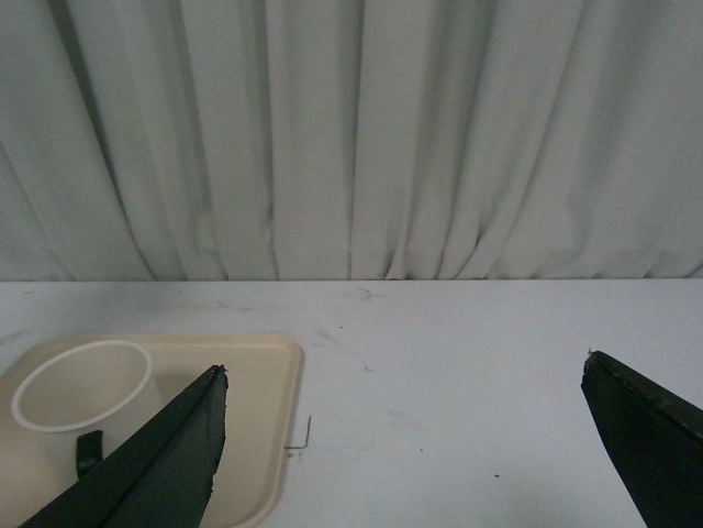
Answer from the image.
How far does the hand need to go straight ahead to be even with the mug at column 82, row 385, in centimetres? No need to be exact.
=> That'd be 18 cm.
Is the mug at column 82, row 385 left or right of the robot hand?
=> I'm going with left.
